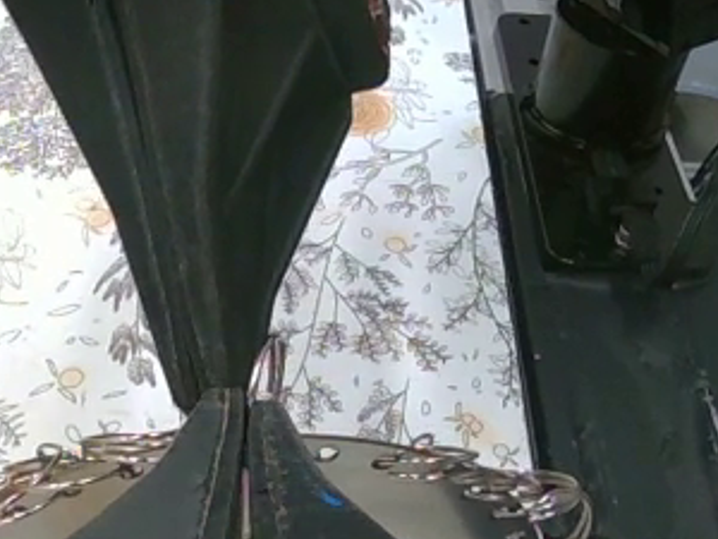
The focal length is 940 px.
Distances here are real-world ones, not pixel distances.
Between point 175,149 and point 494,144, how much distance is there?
32.2 centimetres

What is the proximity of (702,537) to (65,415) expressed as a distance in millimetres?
221

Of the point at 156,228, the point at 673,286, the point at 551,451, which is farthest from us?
the point at 673,286

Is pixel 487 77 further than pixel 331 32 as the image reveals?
Yes

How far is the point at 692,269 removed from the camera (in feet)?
1.32

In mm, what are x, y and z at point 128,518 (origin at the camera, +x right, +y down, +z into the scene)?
(-23, 24, 89)

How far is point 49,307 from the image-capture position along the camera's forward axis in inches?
14.25

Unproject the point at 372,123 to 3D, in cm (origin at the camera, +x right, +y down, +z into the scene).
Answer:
(0.5, -7.1, 46.8)

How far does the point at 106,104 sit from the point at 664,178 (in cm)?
33.6

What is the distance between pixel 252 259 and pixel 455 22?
401 mm

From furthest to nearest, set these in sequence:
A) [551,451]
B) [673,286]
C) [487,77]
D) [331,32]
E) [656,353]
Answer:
[487,77], [673,286], [656,353], [551,451], [331,32]

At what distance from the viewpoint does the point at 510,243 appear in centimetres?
41.8

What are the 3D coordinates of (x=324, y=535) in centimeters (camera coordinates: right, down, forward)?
(-0.3, 2.5, 8.7)

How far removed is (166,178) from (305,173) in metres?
0.04

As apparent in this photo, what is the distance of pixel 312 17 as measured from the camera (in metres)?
0.18

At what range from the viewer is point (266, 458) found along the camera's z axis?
10.9 cm

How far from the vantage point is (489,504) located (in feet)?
1.04

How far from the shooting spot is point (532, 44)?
1.704ft

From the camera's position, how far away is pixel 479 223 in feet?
1.38

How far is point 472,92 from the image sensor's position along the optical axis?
494 mm

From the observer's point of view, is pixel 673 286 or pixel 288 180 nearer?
pixel 288 180

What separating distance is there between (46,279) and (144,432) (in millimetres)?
89

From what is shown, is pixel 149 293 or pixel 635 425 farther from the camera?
pixel 635 425
